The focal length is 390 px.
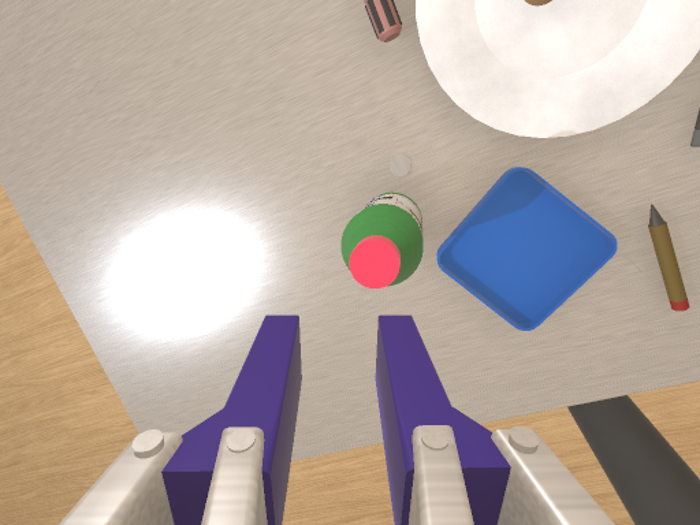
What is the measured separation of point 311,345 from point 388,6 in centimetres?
31.9

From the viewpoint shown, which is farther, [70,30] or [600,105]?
[70,30]

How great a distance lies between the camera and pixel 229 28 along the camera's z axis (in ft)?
1.132

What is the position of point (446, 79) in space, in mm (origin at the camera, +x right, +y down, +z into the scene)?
(78, -148, 314)

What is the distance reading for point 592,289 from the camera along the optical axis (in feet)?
1.151

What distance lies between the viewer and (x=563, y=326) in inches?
14.34

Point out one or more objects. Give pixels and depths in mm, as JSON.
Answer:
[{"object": "bottle", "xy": [379, 252], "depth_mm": 226}, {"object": "marker", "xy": [667, 261], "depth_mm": 323}, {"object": "tray", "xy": [525, 249], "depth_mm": 349}]

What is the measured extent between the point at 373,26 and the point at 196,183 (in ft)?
0.724

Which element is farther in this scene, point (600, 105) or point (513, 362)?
point (513, 362)

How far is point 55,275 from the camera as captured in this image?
0.451m

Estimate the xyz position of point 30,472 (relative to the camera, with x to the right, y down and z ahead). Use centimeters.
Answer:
(-124.4, 81.8, 150.9)

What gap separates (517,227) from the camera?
34.5 centimetres

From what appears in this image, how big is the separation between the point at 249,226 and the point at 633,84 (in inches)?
13.65

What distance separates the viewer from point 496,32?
1.008 feet

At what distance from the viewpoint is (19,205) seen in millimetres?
434

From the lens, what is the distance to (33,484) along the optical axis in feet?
5.004

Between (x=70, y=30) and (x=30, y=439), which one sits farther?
(x=30, y=439)

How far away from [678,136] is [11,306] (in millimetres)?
1735
